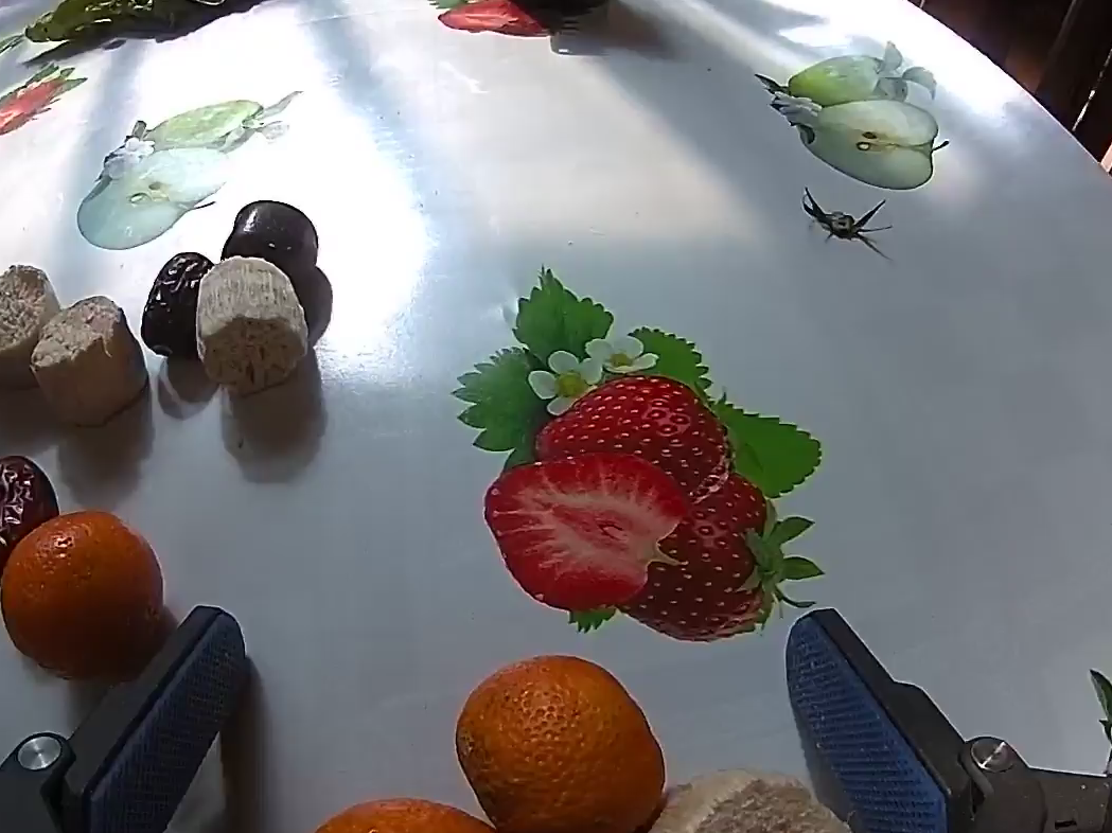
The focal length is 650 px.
If I'm facing the camera, should I look to my right or left of the small red fruit at (580,527) to find the dark date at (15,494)?
right
Which is nearer the left edge of the frame, the small red fruit at (580,527) or the dark date?
the dark date
